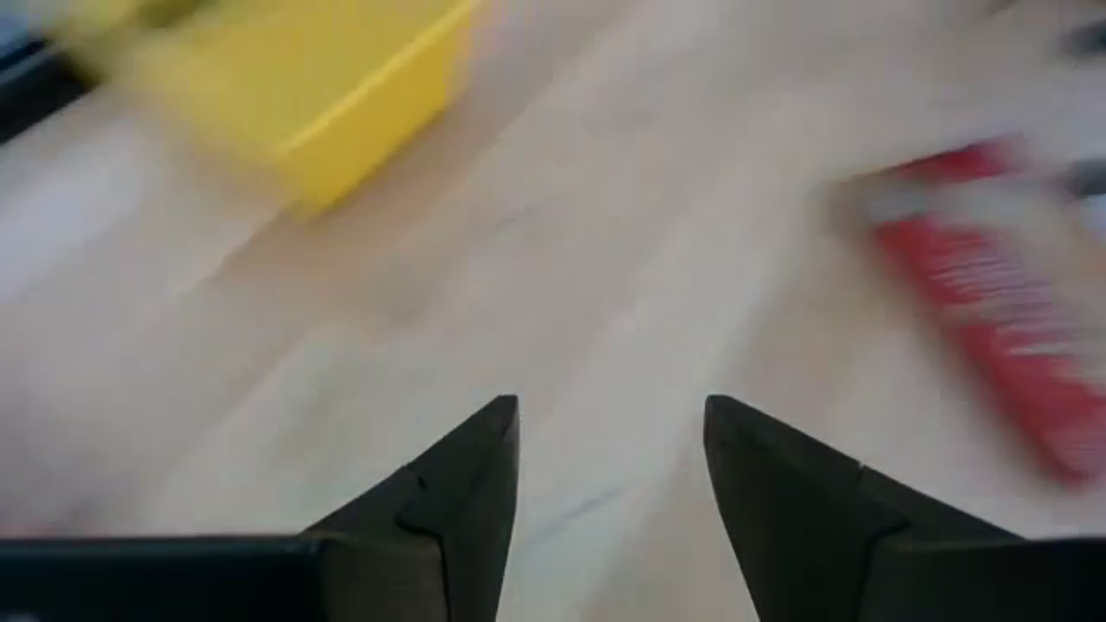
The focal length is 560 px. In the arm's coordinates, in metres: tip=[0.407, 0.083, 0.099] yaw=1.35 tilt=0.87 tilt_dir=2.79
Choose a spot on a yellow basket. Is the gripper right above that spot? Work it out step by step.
Yellow basket: at (308, 80)
Going straight down, the gripper lands at: (546, 507)
Error right in the picture ≈ -0.116 m
Error up in the picture ≈ 0.186 m
Picture right, in the arm's axes = (cos(yaw), sin(yaw)) = (cos(1.35), sin(1.35)) = (0.219, 0.976)
Picture up, in the arm's axes = (-sin(yaw), cos(yaw)) = (-0.976, 0.219)
Move = error right * picture right + error up * picture up = -0.116 * (0.219, 0.976) + 0.186 * (-0.976, 0.219) = (-0.207, -0.072) m
Goal = tip + move = (0.407, 0.083) + (-0.207, -0.072) = (0.200, 0.011) m
Length of the move = sqrt((-0.207)^2 + (-0.072)^2) = 0.219 m
Lined up (within 0.02 m)? 0.219 >= 0.02, so no
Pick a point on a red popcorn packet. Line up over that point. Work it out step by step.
Red popcorn packet: at (977, 241)
Going straight down, the gripper lands at: (546, 507)
Error right in the picture ≈ 0.193 m
Error up in the picture ≈ 0.116 m
Picture right, in the arm's axes = (cos(yaw), sin(yaw)) = (cos(1.35), sin(1.35)) = (0.219, 0.976)
Picture up, in the arm's axes = (-sin(yaw), cos(yaw)) = (-0.976, 0.219)
Move = error right * picture right + error up * picture up = 0.193 * (0.219, 0.976) + 0.116 * (-0.976, 0.219) = (-0.071, 0.214) m
Goal = tip + move = (0.407, 0.083) + (-0.071, 0.214) = (0.336, 0.297) m
Length of the move = sqrt((-0.071)^2 + 0.214^2) = 0.225 m
Lined up to begin with (within 0.02 m)? 0.225 >= 0.02, so no
